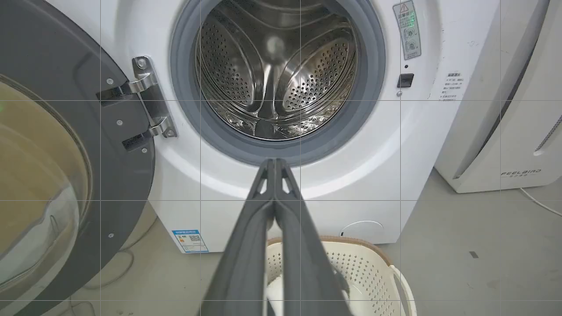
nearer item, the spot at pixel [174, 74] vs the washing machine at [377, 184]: the spot at pixel [174, 74]
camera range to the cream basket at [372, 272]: 0.478 metres
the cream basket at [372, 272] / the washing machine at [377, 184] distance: 0.207 metres
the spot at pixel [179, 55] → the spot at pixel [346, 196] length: 0.416 metres
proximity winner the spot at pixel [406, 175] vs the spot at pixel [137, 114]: the spot at pixel [137, 114]
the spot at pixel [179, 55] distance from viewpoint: 0.318 metres
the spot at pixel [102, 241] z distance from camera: 0.341 metres
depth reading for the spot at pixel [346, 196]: 0.473 metres
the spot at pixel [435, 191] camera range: 0.769 metres
